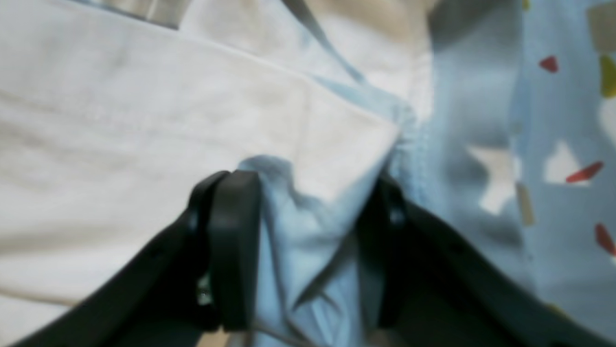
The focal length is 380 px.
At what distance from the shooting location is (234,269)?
3.28 inches

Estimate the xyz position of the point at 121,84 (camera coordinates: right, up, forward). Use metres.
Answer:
(-0.061, 0.029, 0.125)

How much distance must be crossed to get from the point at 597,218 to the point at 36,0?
0.589ft

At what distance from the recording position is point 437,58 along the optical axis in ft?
0.340

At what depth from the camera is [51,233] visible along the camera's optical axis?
0.414 ft

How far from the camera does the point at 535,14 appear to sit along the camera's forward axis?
95 millimetres

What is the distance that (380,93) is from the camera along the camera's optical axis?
107 millimetres

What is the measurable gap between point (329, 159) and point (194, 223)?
0.131 feet

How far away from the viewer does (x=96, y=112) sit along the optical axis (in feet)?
0.411

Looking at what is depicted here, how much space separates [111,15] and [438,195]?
11.5 cm

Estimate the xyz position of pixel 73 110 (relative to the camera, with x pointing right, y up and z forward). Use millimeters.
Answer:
(-78, 21, 126)

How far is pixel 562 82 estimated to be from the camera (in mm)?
96

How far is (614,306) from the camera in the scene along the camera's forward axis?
0.094 meters

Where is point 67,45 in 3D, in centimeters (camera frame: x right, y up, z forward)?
(-7.9, 4.2, 12.6)

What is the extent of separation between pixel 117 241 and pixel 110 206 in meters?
0.012

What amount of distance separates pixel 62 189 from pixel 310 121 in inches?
3.49

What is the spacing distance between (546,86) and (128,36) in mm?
122

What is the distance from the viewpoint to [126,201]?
0.123 metres
